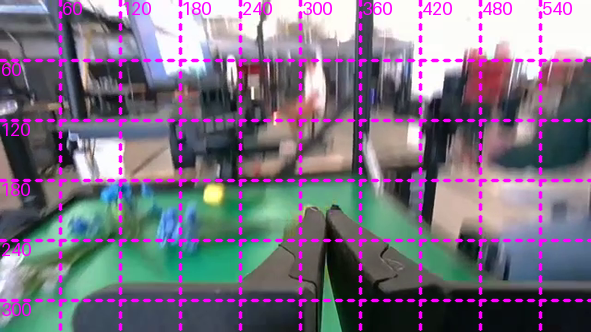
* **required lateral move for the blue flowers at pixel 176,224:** left
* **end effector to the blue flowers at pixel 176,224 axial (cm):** 33
